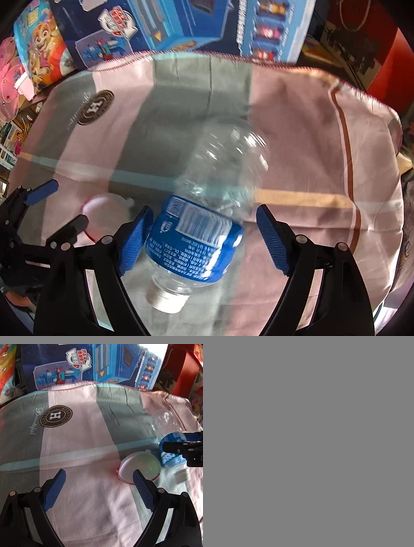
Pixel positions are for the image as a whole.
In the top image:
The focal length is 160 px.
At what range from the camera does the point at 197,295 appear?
0.379ft

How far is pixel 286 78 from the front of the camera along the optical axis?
0.604 feet

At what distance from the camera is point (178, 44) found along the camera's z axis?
178 millimetres

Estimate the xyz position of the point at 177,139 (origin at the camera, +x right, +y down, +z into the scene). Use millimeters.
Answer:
(-32, -31, 180)

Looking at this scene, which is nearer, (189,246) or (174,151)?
(189,246)

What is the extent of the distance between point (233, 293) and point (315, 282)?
0.095 m

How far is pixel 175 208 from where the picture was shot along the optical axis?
0.094 meters

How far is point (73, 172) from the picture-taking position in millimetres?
170

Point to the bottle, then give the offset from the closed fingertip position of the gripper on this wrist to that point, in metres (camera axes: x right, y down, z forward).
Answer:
[207,219], offset (0.000, -0.005, -0.039)

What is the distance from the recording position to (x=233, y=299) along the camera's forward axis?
4.43 inches

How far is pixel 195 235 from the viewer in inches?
3.35

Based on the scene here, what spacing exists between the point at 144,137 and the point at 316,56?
1.417 feet

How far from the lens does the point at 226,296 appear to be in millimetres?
115

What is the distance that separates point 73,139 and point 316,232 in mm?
370

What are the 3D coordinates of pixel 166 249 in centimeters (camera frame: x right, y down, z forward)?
(-2.3, 5.0, 8.3)

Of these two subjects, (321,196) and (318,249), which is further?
(321,196)

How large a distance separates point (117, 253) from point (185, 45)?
25.0 centimetres

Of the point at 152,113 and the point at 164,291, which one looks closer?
the point at 164,291

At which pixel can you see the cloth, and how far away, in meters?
(297, 129), 0.173 meters
